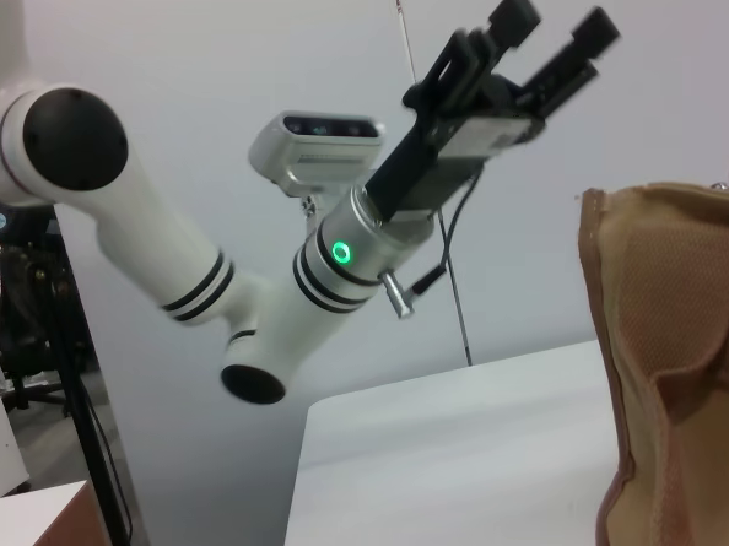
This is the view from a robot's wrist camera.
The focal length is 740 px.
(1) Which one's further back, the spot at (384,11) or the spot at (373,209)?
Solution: spot at (384,11)
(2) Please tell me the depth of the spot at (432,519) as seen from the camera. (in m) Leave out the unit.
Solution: 0.558
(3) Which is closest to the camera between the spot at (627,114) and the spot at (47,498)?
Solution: spot at (627,114)
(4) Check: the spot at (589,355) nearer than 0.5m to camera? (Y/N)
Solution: N
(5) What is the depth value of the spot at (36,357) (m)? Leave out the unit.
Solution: 4.088
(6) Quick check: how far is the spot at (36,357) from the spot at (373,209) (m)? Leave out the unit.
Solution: 4.063
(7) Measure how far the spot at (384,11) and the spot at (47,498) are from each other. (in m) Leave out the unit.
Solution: 1.115
